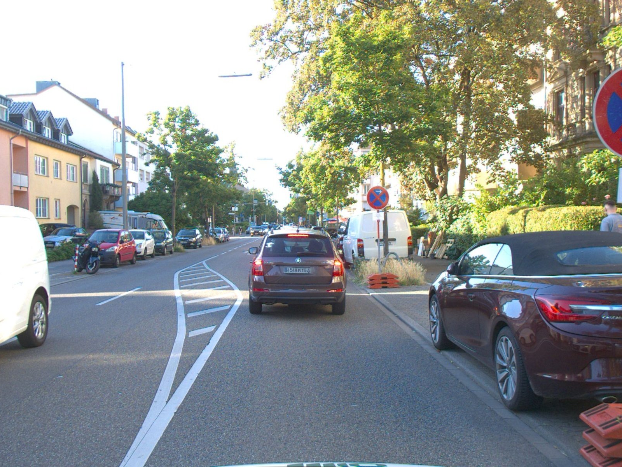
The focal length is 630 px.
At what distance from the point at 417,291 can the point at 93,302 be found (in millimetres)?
7227

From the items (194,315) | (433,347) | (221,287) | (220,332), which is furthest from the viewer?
(221,287)

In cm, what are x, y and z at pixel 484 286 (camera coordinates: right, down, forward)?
(176, 51, 640)

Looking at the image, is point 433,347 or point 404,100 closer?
point 433,347

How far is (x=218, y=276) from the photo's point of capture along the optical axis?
62.6ft

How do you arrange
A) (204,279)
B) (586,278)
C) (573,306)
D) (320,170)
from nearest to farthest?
(573,306) < (586,278) < (204,279) < (320,170)

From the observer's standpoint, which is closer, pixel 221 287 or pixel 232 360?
pixel 232 360

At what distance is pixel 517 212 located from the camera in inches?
729

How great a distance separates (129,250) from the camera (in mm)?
27303

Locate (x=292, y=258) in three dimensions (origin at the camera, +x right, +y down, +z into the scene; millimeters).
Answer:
(-296, 391, 10214)

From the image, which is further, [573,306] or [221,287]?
[221,287]

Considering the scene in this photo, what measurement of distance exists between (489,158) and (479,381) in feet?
69.2

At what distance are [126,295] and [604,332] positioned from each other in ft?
39.3

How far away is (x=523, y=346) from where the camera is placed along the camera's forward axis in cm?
516

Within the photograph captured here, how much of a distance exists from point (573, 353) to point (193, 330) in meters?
5.94

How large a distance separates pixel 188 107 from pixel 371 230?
82.4ft

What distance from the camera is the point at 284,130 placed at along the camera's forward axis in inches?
1048

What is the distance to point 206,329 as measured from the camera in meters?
9.42

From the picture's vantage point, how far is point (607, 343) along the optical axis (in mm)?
4509

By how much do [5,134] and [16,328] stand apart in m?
38.0

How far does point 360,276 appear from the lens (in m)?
17.9

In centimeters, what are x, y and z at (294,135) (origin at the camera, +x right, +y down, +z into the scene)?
(-63, -351, 2360)

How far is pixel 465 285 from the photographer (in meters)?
6.89
